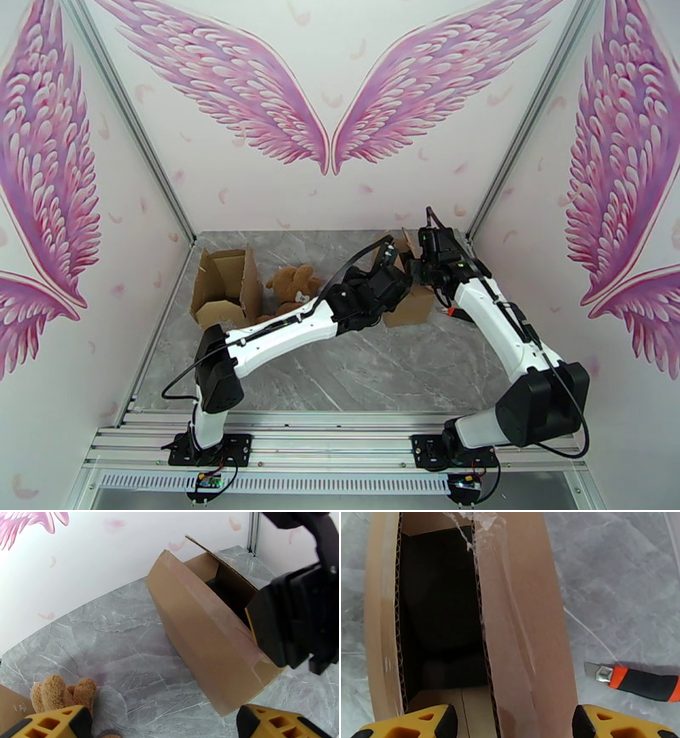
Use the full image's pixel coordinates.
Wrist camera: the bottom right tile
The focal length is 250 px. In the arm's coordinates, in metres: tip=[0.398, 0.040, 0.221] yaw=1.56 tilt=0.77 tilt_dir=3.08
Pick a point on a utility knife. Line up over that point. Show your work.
Utility knife: at (639, 683)
Where the gripper would land: (519, 714)
Gap right in the image ≈ 0.173 m
Gap up in the image ≈ -0.017 m (measured parallel to the ground, though from here the point appears above the landing spot)
Image right, in the arm's axes = (cos(yaw), sin(yaw)) = (cos(1.56), sin(1.56)) = (0.011, 1.000)
Image up, in the arm's axes = (-sin(yaw), cos(yaw)) = (-1.000, 0.011)
Move = gap right × image right + gap up × image up = 0.173 × (0.011, 1.000) + (-0.017) × (-1.000, 0.011) = (0.019, 0.173) m
New position = tip + move = (0.398, 0.040) + (0.019, 0.173) = (0.417, 0.213) m
Distance to move = √(0.019² + 0.173²) = 0.174 m
Lined up to begin with (within 0.02 m)? 0.174 ≥ 0.02, so no
